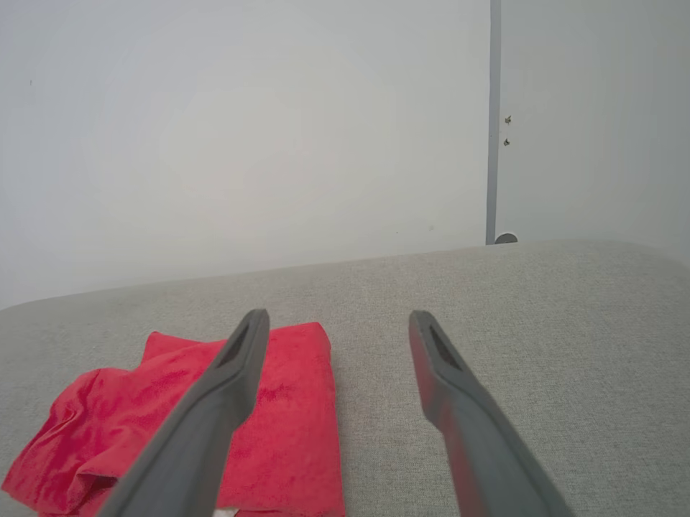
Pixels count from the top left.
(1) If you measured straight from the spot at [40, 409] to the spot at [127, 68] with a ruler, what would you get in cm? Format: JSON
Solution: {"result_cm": 53.7}
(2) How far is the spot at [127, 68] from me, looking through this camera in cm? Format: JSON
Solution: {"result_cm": 57.3}
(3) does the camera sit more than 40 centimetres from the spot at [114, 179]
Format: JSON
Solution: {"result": true}
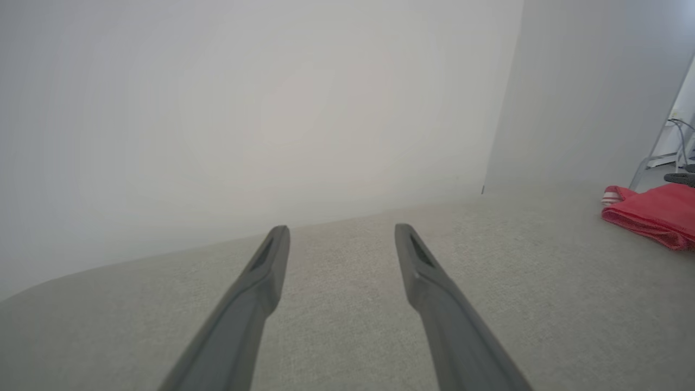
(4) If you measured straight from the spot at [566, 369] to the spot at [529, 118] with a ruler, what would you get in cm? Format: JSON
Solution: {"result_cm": 68.2}
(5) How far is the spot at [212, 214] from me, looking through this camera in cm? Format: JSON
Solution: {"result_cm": 55.0}
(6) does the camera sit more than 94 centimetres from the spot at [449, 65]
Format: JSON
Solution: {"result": false}
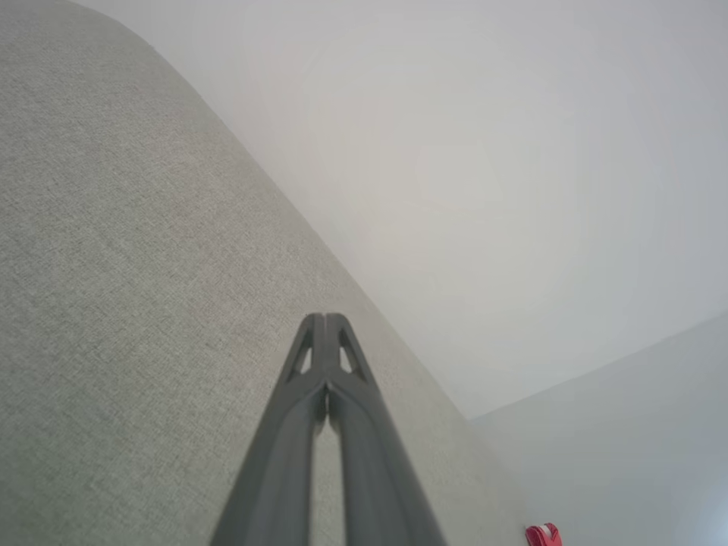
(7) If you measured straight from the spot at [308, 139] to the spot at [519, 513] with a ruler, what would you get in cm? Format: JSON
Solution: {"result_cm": 67.5}
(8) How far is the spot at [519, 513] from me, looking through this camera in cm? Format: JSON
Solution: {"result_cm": 56.3}
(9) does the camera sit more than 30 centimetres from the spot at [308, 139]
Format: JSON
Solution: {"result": true}
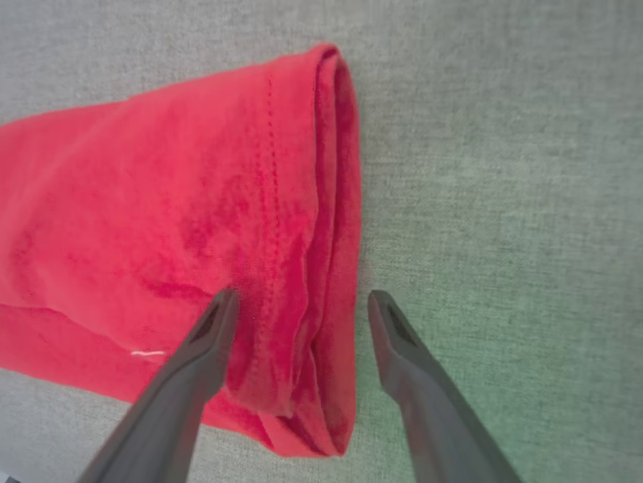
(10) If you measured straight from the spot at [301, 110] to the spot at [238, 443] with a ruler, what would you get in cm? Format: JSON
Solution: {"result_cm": 12.8}
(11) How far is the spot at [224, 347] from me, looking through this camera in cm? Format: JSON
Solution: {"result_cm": 8.4}
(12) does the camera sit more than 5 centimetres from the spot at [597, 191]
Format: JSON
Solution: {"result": true}
